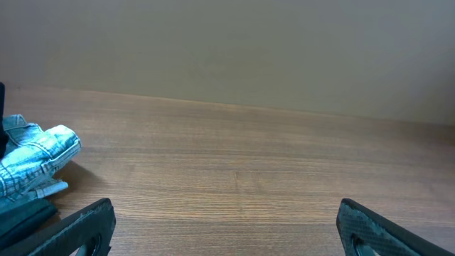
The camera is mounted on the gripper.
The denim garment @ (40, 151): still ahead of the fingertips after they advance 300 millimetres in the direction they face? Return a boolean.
False

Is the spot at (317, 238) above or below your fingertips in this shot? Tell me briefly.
The spot at (317, 238) appears below the fingertips in the shot.

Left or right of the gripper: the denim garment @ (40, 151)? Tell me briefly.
My answer: left.

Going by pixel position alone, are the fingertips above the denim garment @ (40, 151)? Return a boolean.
False.

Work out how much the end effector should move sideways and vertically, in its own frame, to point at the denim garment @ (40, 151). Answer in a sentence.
Move 212 millimetres left and 65 millimetres down.

